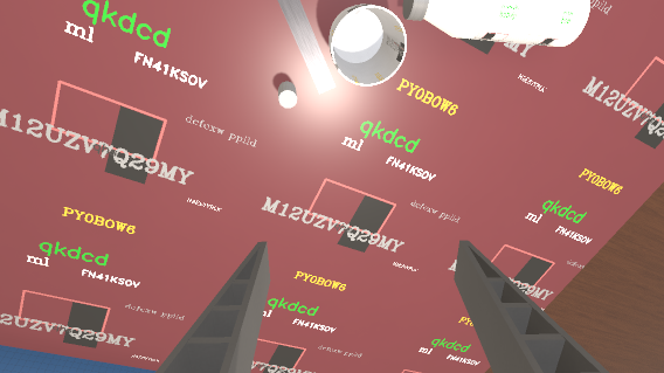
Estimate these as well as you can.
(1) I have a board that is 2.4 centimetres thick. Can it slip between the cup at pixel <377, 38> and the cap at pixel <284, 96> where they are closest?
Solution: yes
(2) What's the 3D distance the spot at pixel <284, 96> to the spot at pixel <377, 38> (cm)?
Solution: 10.2
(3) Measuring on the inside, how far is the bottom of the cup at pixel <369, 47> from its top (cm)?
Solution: 5.5
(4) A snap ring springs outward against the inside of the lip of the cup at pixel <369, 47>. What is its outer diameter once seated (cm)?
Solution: 5.9
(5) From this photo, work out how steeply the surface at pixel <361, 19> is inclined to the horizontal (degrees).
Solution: 0
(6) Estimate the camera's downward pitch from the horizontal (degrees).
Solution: 60
